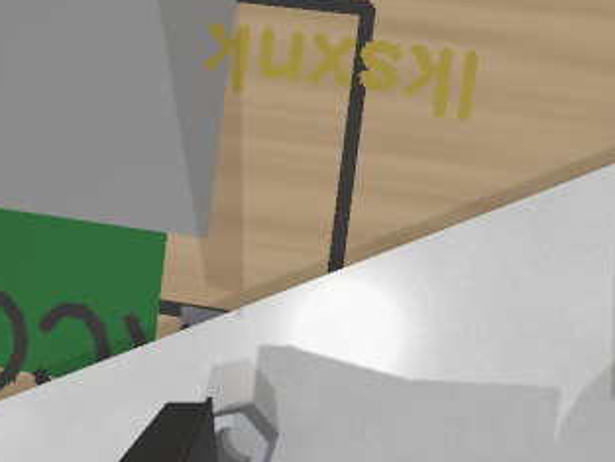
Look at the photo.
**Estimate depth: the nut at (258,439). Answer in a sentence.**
The distance from the camera to the nut at (258,439) is 6.8 inches.

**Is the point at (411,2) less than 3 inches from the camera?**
no

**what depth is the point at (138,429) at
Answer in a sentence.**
Looking through the camera, the point at (138,429) is about 7.3 inches away.

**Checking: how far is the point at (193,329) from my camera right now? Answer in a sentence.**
The range from the camera to the point at (193,329) is 7.1 inches.

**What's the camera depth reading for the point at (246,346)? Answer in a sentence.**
The depth of the point at (246,346) is 7.0 inches.

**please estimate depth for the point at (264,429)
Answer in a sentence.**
As far as I can tell, the point at (264,429) is 6.8 inches from the camera.

